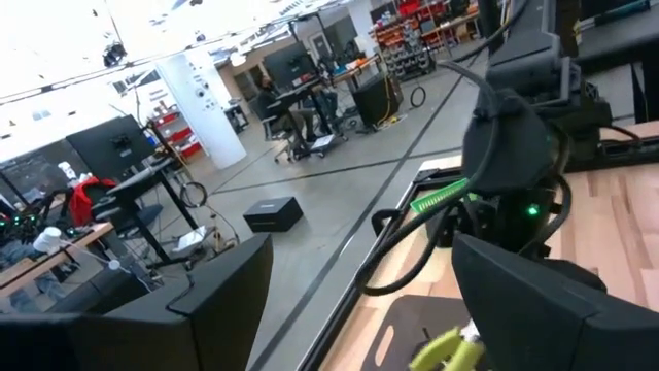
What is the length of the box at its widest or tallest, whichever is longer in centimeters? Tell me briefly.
It's about 58 centimetres long.
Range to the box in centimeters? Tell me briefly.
300 centimetres from the camera.
